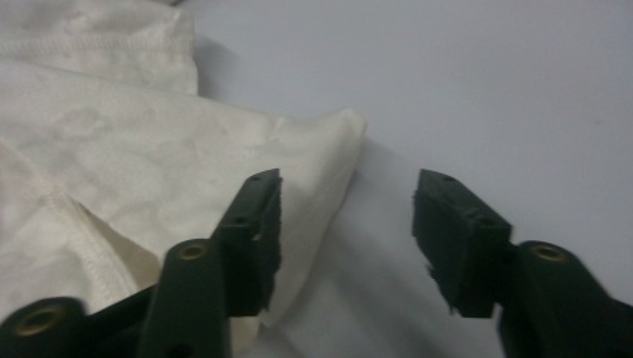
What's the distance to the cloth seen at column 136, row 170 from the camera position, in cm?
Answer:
Its depth is about 14 cm.
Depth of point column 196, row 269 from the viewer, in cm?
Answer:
6 cm or so.
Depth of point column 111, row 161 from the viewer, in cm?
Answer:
Roughly 14 cm from the viewpoint.
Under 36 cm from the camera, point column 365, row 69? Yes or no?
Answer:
Yes
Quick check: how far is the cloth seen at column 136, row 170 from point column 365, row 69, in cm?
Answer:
~14 cm
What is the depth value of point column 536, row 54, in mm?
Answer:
Depth: 186 mm.
